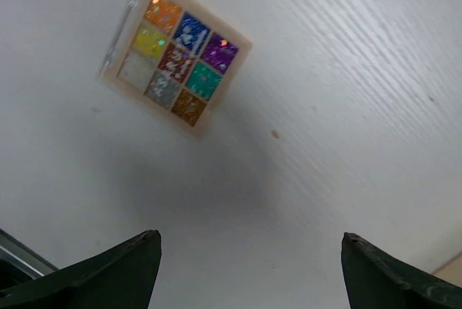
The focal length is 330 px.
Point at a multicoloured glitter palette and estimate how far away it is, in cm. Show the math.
Pixel: (175, 60)
Opposite edges: (123, 26), (227, 86)
Size in the image = √((227 − 123)² + (86 − 26)²) = 120 px
Real size ≈ 7.1 cm
Depth = focal length × real size ÷ size in the image = 330 × 7.1 ÷ 120 = 19.5 cm
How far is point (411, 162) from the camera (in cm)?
22.3
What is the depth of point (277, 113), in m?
0.213
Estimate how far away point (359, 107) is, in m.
0.210
